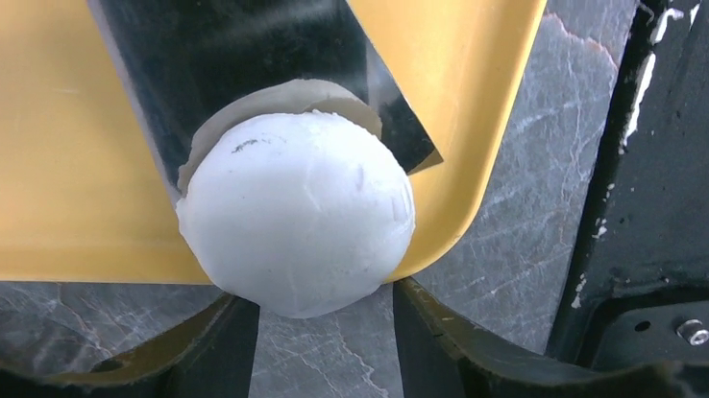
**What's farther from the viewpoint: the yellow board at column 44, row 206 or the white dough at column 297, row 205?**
the yellow board

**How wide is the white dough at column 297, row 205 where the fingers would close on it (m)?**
about 0.058 meters

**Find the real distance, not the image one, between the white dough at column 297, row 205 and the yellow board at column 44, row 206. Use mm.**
about 82 millimeters

